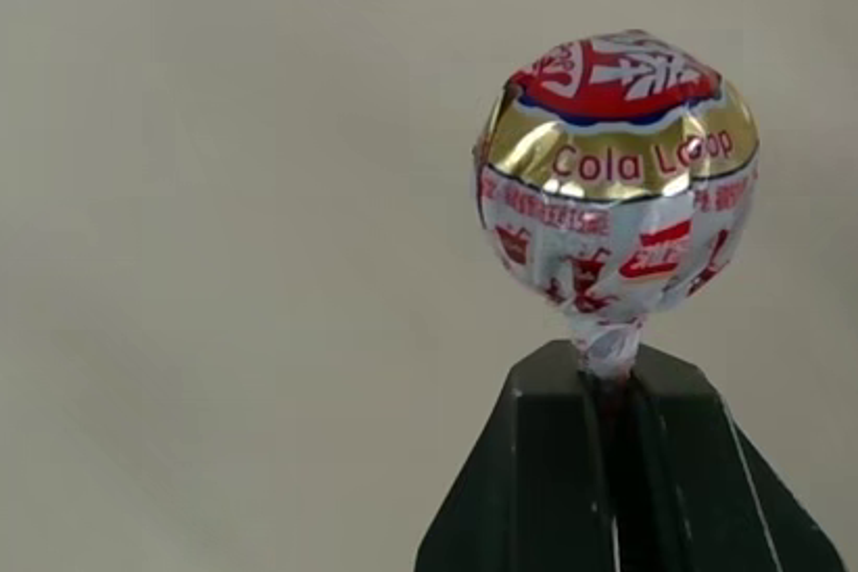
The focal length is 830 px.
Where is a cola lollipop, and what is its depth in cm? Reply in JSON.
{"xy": [614, 172], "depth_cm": 7.5}
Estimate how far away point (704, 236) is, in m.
0.08
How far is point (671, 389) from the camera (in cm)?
8.1
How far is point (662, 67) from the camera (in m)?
0.08
